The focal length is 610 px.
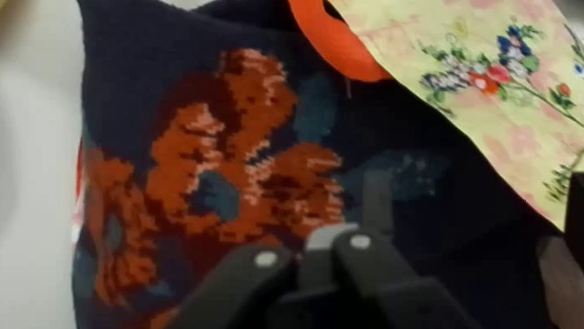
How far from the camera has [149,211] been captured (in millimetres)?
370

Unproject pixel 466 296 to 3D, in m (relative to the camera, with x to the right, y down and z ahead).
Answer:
(0.114, 0.086, 0.391)

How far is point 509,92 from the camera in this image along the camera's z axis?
30.4cm

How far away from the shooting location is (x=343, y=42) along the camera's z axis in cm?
29.0

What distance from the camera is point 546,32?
327mm

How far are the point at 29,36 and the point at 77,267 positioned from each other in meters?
0.22

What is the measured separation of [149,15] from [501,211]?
0.26m

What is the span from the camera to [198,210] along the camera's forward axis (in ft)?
1.19

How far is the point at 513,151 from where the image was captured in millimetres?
288

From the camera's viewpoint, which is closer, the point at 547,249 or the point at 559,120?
the point at 559,120

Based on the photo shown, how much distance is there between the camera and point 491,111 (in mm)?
294

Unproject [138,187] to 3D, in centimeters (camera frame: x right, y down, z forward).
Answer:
(-8.8, 1.3, 37.0)

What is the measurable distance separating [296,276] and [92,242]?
13.40 inches

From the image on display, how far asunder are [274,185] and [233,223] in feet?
0.11

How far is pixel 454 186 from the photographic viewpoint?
1.277 feet

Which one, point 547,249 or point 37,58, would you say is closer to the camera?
point 547,249

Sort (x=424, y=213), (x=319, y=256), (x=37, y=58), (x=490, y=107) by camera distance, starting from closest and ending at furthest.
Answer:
(x=319, y=256) < (x=490, y=107) < (x=424, y=213) < (x=37, y=58)

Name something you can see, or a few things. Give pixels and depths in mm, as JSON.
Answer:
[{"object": "navy garment", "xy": [195, 174], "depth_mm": 359}]
